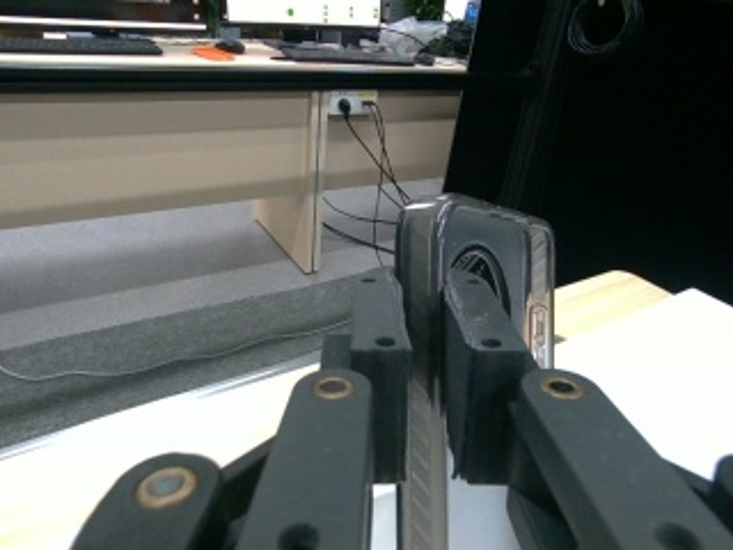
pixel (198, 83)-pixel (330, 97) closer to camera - pixel (198, 83)
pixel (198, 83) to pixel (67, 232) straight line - 136 centimetres
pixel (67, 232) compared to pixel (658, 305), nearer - pixel (658, 305)
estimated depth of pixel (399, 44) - 181 centimetres
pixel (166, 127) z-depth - 140 centimetres
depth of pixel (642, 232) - 124 centimetres
